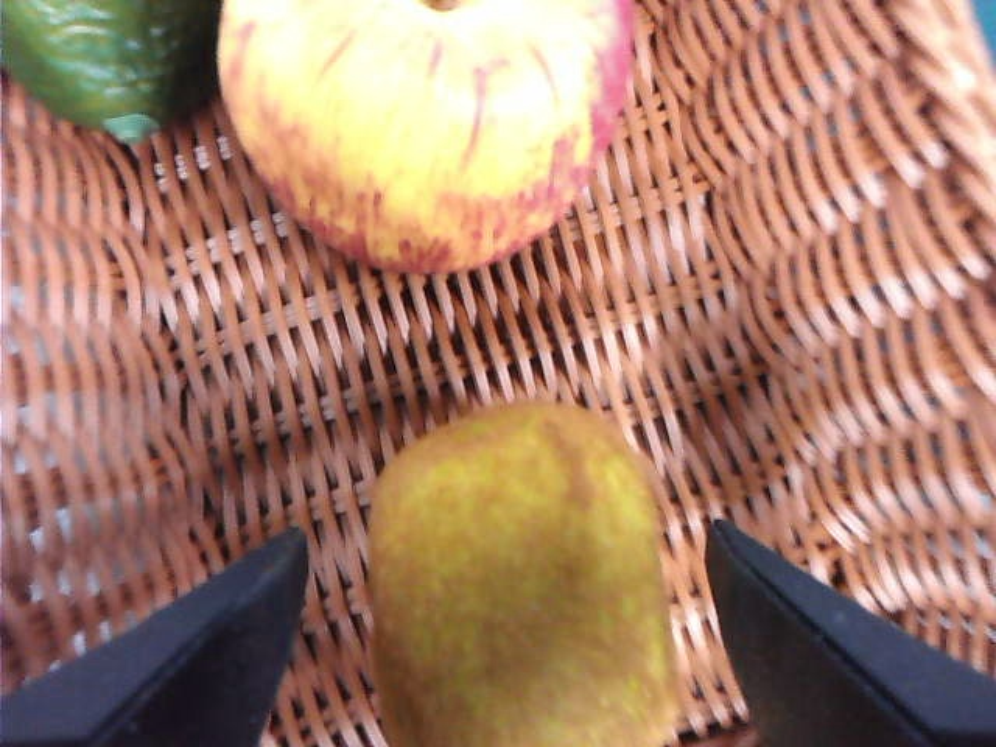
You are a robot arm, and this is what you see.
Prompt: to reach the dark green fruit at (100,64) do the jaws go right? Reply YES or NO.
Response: NO

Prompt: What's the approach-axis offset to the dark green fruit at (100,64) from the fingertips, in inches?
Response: 1.4

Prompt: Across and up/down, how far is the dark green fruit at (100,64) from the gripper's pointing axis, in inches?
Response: left 3.0; up 3.1

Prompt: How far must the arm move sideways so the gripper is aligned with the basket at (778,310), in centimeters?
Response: right 5.9

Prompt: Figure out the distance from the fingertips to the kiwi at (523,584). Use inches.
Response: 0.5

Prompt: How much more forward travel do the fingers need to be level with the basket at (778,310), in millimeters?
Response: 49

